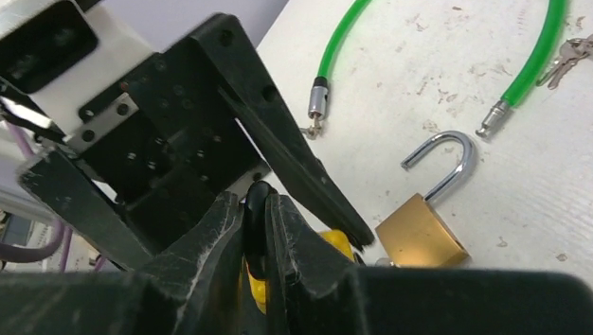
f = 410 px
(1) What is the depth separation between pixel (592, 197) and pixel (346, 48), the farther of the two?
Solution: Approximately 27 cm.
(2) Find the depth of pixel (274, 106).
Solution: It's roughly 19 cm from the lens.
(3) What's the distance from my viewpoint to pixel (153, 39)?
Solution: About 73 cm.
